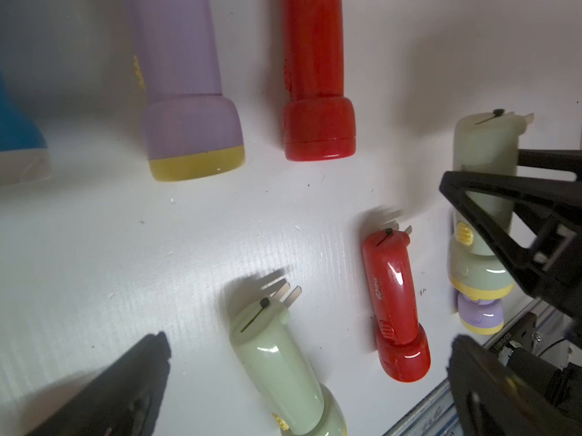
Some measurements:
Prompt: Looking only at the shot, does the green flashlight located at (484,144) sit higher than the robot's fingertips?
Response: Yes.

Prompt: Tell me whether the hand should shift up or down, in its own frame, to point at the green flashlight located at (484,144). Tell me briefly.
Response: Go up.

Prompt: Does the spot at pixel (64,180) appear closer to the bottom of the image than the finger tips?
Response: No.

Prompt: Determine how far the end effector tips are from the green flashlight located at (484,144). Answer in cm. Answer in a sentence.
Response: The separation between the fingertips and the green flashlight located at (484,144) measures 17.0 centimeters.

